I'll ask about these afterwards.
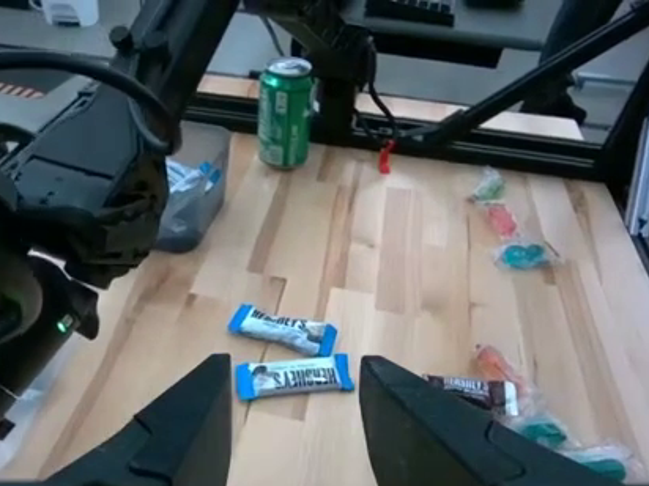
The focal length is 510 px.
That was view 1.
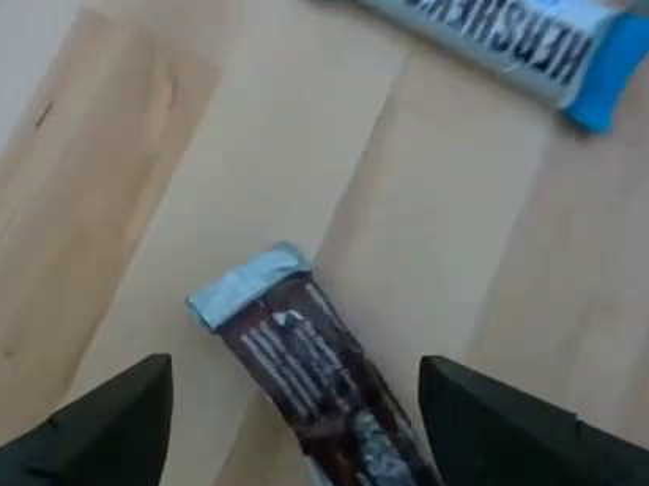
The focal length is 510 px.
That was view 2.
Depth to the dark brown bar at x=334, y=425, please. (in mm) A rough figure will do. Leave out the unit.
119

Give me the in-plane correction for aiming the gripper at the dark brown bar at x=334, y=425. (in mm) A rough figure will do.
9 right / 15 down

